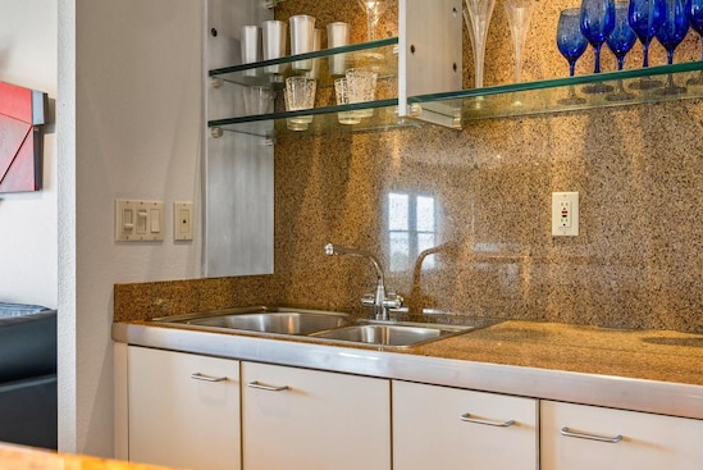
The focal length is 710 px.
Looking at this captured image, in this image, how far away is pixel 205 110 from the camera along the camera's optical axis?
2323 mm

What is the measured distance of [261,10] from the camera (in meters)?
2.54

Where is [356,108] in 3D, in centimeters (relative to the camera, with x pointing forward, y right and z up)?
(203, 1, 36)

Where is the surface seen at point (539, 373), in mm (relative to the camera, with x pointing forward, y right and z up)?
(1335, 357, -262)

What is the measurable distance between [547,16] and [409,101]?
0.49m

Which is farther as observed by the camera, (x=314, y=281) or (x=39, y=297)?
(x=39, y=297)

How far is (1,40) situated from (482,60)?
109 inches

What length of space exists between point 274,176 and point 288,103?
383 millimetres

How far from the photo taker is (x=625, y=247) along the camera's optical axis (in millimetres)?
1848

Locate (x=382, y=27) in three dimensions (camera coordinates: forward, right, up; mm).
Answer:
(2300, 100, 672)

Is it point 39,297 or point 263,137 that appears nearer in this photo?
point 263,137

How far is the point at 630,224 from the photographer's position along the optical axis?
6.04 feet

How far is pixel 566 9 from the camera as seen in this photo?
1899mm

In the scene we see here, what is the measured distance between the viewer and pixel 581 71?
1.92 m

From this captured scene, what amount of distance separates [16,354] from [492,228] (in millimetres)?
1594

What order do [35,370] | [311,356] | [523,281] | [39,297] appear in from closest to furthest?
1. [311,356]
2. [523,281]
3. [35,370]
4. [39,297]

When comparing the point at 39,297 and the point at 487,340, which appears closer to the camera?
the point at 487,340

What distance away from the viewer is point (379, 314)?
2.17 metres

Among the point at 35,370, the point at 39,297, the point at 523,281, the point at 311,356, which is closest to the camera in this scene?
the point at 311,356

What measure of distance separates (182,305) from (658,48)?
1550 millimetres

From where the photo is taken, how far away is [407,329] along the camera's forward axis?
2.02 metres

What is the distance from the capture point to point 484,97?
186 cm

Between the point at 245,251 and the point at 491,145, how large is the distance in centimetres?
92
